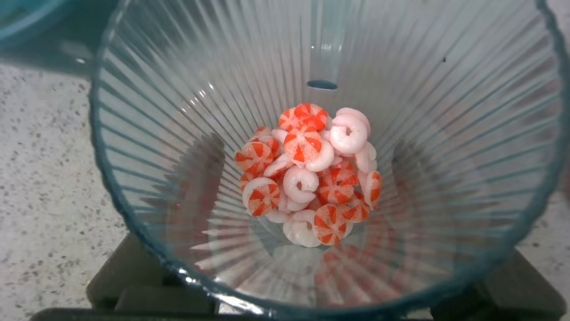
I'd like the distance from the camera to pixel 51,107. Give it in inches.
I'd say 8.2 in.
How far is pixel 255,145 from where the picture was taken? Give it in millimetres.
131 mm or so.
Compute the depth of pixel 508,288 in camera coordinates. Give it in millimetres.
69 mm.
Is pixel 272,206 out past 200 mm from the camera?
No.
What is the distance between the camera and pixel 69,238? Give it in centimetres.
Around 17.9 cm.
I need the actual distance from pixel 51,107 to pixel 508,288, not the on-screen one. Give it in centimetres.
Looks like 27.1 cm.
